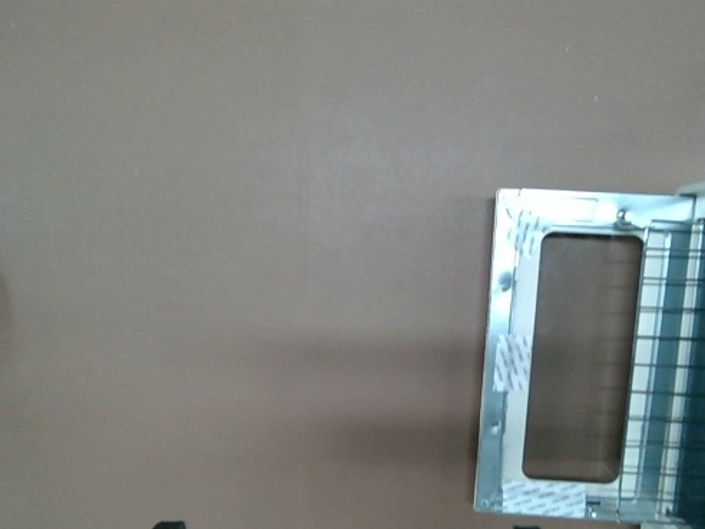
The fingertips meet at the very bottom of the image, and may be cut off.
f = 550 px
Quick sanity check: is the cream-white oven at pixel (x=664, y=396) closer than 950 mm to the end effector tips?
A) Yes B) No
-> A
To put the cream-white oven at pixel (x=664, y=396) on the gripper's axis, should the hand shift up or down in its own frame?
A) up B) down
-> B
